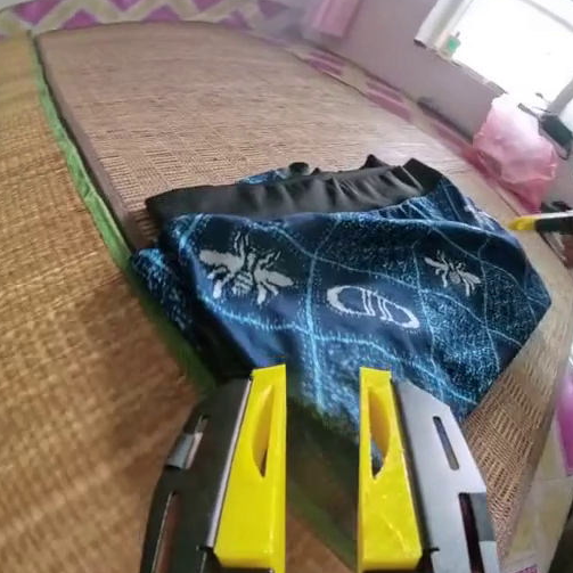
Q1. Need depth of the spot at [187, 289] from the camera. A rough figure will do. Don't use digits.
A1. twenty-six centimetres

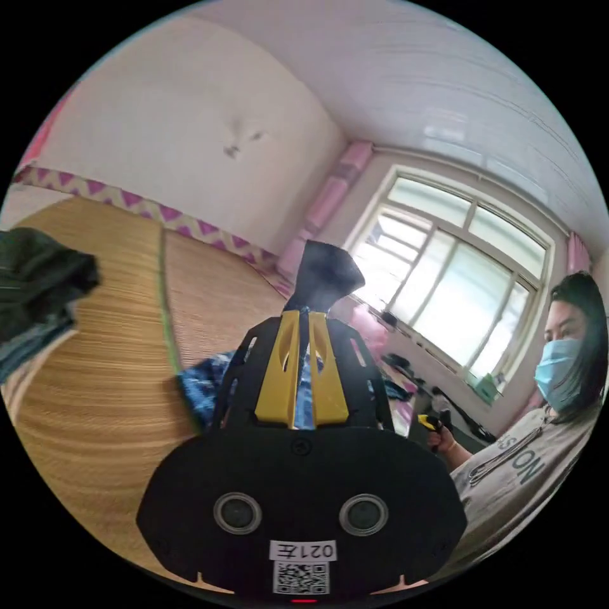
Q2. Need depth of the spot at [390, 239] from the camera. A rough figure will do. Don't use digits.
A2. two hundred six centimetres

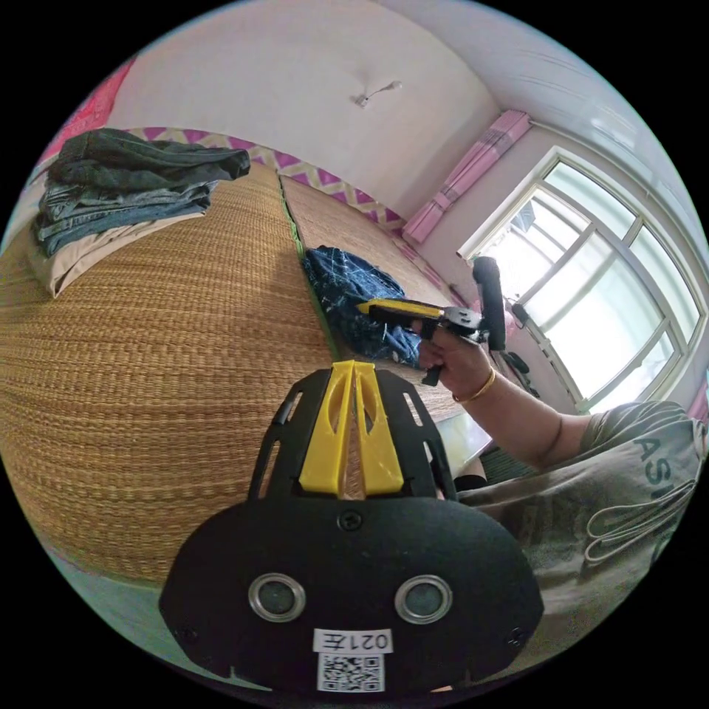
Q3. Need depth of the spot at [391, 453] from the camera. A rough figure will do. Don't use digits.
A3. seven centimetres

